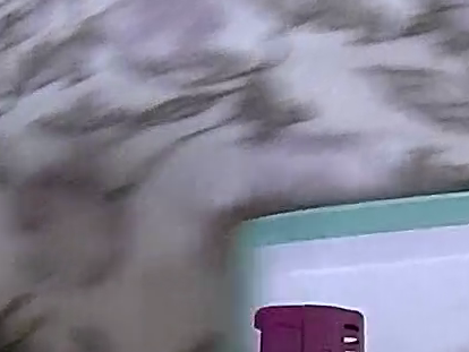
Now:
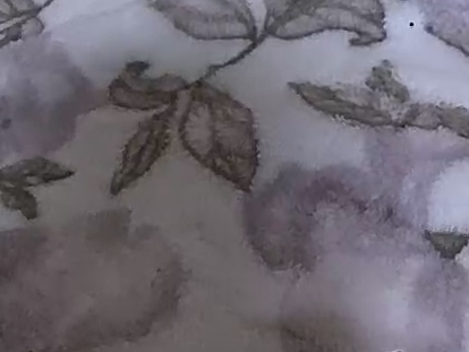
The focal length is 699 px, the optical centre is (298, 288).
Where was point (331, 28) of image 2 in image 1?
[58, 77]
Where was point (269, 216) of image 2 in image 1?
[20, 204]
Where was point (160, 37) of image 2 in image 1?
out of view
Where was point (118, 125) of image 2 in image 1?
out of view
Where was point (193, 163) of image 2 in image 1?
out of view
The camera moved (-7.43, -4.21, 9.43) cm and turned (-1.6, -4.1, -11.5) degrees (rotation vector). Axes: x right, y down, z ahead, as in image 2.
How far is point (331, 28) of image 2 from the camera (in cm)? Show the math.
Same point in image 1: (58, 77)
Lens distortion: too large to triangulate
Estimated depth ≈ 19.4 cm
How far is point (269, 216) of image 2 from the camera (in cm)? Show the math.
Same point in image 1: (20, 204)
Lens distortion: too large to triangulate
Estimated depth ≈ 16.9 cm
